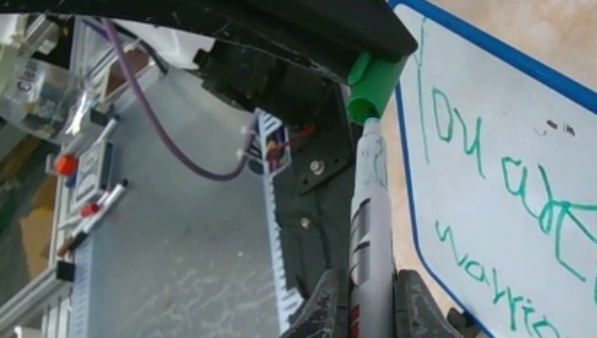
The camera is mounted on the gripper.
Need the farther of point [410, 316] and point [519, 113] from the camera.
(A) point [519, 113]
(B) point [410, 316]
(A)
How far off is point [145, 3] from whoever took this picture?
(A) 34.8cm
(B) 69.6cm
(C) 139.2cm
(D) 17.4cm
(D)
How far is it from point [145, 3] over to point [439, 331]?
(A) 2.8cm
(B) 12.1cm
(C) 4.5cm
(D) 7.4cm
(B)
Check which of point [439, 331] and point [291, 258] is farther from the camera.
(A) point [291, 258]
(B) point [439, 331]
(A)
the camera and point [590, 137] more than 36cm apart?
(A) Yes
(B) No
(B)
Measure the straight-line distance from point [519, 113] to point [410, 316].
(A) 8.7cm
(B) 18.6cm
(B)
